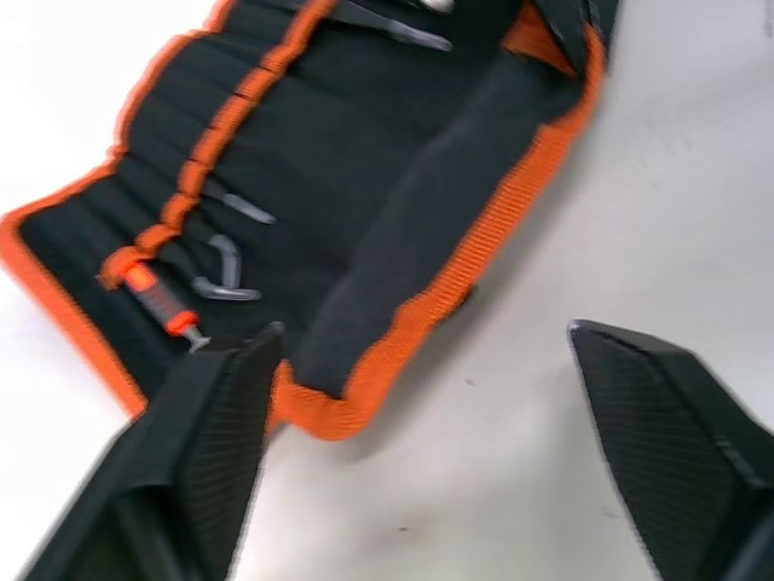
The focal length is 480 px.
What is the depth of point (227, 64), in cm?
20.2
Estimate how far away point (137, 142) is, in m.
0.21
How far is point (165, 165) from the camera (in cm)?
19.7
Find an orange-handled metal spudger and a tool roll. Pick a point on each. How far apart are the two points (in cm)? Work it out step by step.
Orange-handled metal spudger: at (175, 317), depth ~ 16.2 cm
Tool roll: at (323, 164), depth ~ 17.3 cm
Difference in the image plane ~ 7.4 cm
Depth difference = 17.3 - 16.2 = 1.1 cm
Distance = sqrt(difference in the image plane**2 + depth difference**2) = sqrt(7.4**2 + 1.1**2) = 7.5 cm
